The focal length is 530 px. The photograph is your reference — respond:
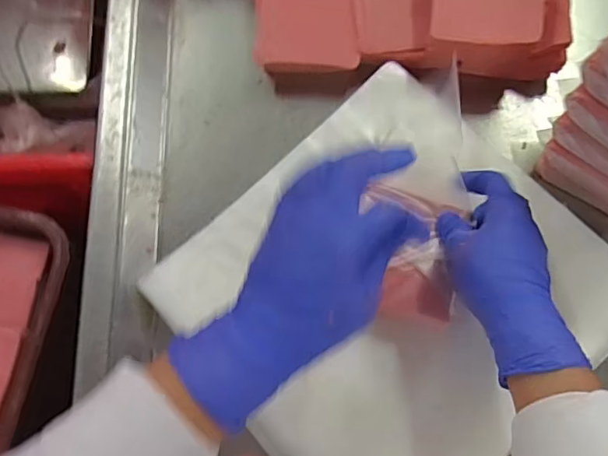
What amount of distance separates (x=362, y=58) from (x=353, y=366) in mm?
258

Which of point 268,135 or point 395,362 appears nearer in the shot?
point 395,362

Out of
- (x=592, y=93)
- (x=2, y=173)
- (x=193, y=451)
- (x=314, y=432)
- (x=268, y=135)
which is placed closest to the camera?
(x=193, y=451)

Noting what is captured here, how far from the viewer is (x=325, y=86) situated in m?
0.48

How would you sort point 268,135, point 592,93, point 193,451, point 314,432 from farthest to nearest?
point 268,135 → point 314,432 → point 592,93 → point 193,451

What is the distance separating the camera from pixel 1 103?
0.73 m

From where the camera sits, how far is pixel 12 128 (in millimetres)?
729

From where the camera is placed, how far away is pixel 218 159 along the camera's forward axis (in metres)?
0.48

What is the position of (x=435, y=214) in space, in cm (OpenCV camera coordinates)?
(9.9, -1.0, 38.9)

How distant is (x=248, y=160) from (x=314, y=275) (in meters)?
0.23

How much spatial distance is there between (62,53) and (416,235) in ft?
2.07

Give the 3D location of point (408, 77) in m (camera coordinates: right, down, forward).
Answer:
(0.091, -0.130, 0.455)

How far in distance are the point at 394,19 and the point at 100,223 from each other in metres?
0.30

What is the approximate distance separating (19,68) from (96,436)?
624 millimetres

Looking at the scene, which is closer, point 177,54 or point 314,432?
point 314,432

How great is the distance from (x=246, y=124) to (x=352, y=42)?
0.12 m

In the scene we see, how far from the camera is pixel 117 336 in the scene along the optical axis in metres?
0.41

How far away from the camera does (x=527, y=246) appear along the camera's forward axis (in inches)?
13.28

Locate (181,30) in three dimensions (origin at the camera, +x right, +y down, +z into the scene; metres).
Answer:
(-0.110, -0.180, 0.500)

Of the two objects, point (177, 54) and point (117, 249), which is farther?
point (177, 54)

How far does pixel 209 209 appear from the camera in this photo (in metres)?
0.46

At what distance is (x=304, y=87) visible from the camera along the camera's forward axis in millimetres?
484

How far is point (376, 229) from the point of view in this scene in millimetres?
281
